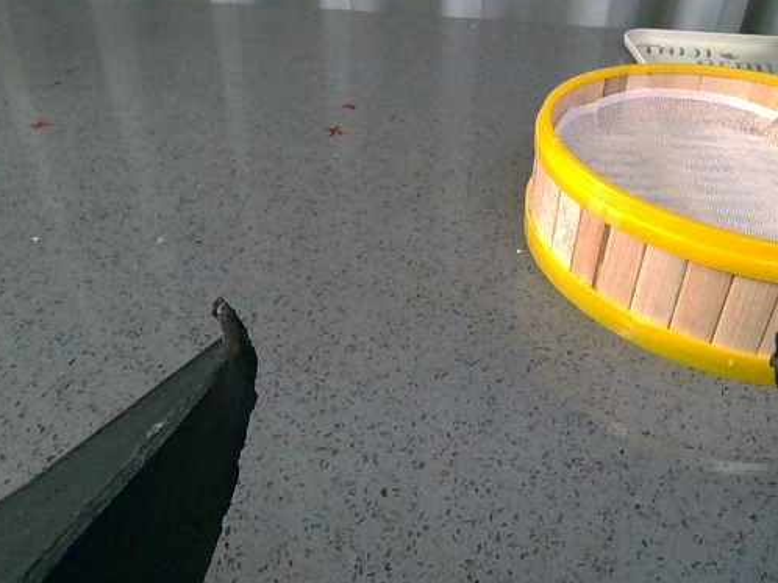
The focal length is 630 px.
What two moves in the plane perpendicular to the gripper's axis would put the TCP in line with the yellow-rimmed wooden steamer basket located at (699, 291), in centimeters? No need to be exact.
right by 9 centimetres; down by 9 centimetres
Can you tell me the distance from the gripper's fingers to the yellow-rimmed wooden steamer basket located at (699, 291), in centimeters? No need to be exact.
18 centimetres
